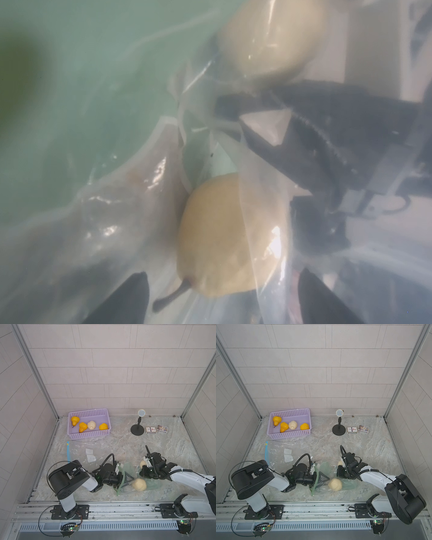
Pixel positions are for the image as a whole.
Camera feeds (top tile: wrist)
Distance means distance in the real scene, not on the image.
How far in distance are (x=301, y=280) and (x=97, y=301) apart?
9.0 centimetres

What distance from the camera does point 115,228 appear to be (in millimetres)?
92

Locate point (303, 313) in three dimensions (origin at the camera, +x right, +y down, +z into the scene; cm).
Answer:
(3.8, 6.1, 8.5)

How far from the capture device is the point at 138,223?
10.4 cm

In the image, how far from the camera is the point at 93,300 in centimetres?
8.7

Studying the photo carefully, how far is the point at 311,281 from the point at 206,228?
5.5cm

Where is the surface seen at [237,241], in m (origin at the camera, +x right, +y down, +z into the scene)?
(0.011, 0.040, 0.107)

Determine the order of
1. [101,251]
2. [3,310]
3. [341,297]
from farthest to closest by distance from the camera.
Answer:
[341,297]
[101,251]
[3,310]

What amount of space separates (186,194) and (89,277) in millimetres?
65

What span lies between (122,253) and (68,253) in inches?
1.03

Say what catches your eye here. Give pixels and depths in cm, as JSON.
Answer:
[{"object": "pale pear", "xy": [218, 235], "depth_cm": 10.8}]

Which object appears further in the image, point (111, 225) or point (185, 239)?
point (185, 239)

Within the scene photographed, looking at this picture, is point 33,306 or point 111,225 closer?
point 33,306

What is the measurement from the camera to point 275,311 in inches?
4.75

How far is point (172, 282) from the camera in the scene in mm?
144

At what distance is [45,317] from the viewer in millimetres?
71

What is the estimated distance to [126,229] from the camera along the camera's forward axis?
9.7cm

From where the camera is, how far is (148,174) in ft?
0.34
